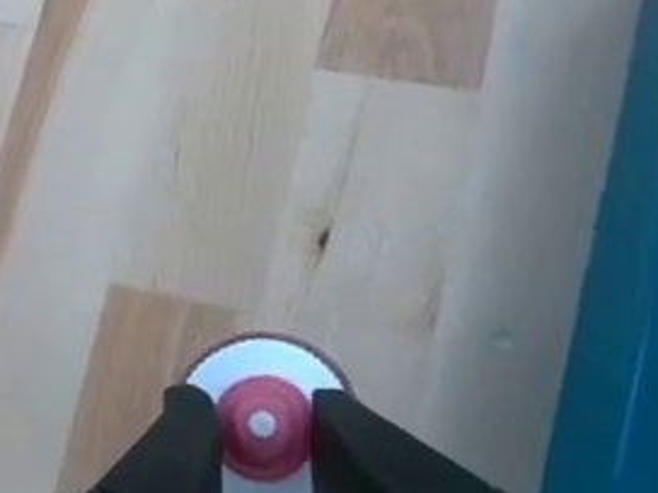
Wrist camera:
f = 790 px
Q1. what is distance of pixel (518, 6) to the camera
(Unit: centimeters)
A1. 23.9 centimeters

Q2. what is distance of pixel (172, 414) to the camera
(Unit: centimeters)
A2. 9.4 centimeters

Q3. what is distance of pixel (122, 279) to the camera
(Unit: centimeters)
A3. 21.8 centimeters

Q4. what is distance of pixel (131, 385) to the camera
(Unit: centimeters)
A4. 21.1 centimeters

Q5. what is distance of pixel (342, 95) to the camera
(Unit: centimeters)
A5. 23.1 centimeters

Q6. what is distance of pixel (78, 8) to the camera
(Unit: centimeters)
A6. 23.8 centimeters

